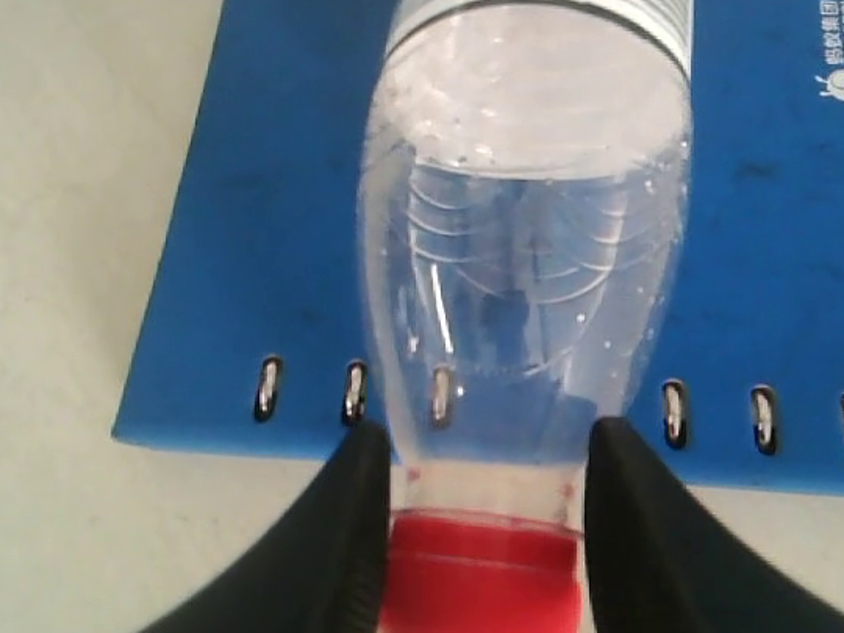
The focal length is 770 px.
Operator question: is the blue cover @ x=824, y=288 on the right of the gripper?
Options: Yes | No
Yes

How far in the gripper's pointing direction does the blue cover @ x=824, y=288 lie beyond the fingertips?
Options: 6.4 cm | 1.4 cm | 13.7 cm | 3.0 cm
6.4 cm

